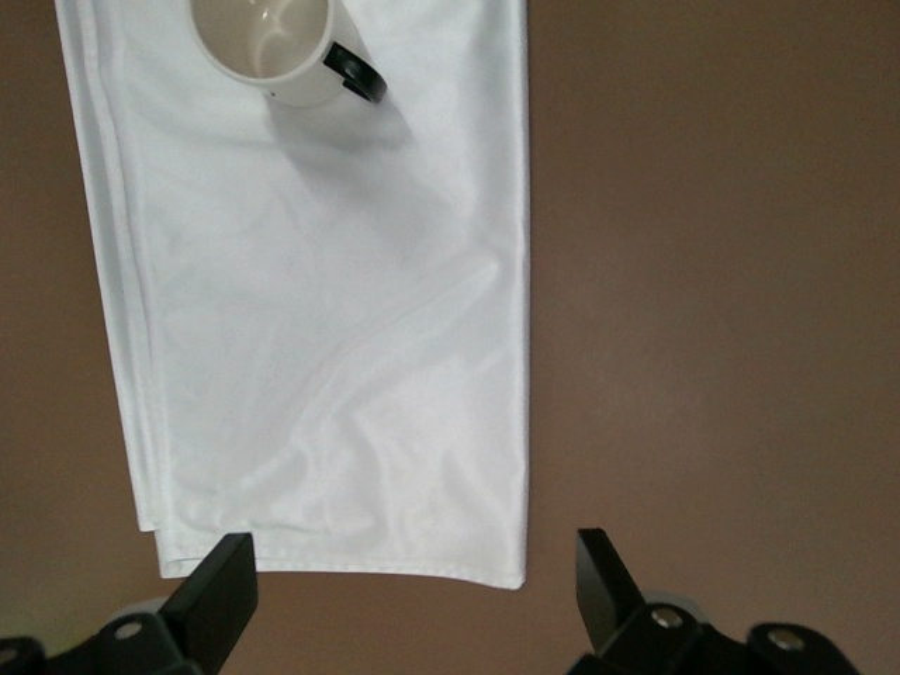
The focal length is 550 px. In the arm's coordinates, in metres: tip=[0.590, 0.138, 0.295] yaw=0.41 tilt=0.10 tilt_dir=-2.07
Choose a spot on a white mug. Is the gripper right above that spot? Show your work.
White mug: at (269, 42)
Going straight down, the gripper lands at: (464, 349)
Error right in the image ≈ -0.149 m
Error up in the image ≈ 0.242 m
Image right, in the arm's axes = (cos(yaw), sin(yaw)) = (cos(0.41), sin(0.41)) = (0.917, 0.399)
Image up, in the arm's axes = (-sin(yaw), cos(yaw)) = (-0.399, 0.917)
Move = error right · image right + error up · image up = -0.149 · (0.917, 0.399) + 0.242 · (-0.399, 0.917) = (-0.233, 0.162) m
New position = tip + move = (0.590, 0.138) + (-0.233, 0.162) = (0.357, 0.300) m
Distance to move = √((-0.233)² + 0.162²) = 0.284 m
Lined up (within 0.02 m)? 0.284 ≥ 0.02, so no
